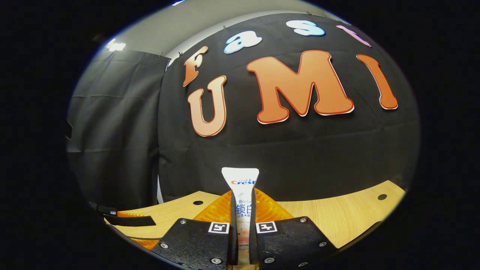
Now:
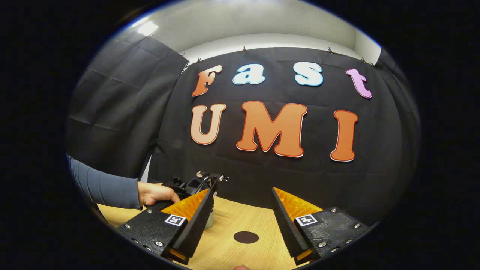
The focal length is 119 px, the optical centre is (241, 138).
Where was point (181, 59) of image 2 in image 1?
[161, 58]
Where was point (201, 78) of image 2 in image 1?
[188, 65]
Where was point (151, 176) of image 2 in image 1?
[166, 193]
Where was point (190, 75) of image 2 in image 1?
[176, 69]
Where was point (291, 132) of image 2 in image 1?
[327, 81]
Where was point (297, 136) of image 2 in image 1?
[337, 84]
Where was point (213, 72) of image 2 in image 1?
[199, 55]
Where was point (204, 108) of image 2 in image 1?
[201, 91]
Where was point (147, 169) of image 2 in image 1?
[158, 186]
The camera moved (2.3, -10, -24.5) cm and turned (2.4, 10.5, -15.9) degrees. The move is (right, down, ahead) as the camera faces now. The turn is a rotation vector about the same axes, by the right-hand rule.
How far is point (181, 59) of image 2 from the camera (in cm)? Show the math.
In image 1: (161, 58)
Lens distortion: too large to triangulate
Depth by eye: about 92.9 cm
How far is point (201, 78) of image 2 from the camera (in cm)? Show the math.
In image 1: (188, 65)
Lens distortion: too large to triangulate
Depth by eye: about 90.4 cm
